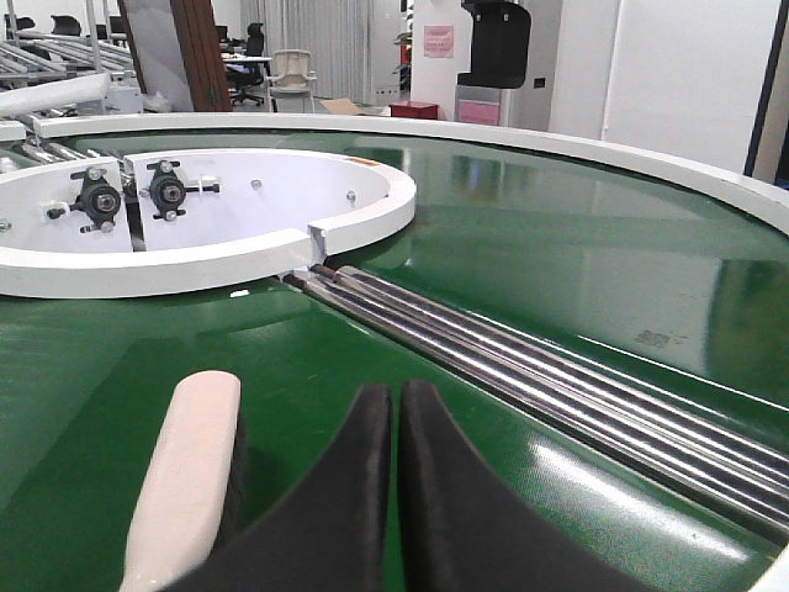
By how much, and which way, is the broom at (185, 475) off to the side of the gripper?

9.2 centimetres left

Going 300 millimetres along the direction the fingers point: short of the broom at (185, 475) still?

No

